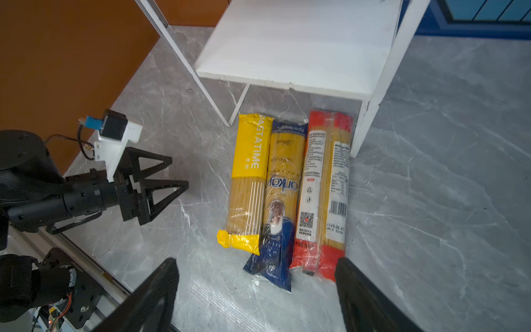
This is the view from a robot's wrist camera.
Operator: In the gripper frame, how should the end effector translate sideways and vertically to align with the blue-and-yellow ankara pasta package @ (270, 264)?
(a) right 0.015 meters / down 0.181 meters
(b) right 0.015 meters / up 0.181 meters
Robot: a
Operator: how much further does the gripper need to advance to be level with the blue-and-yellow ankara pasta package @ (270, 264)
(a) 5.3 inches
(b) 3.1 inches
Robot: a
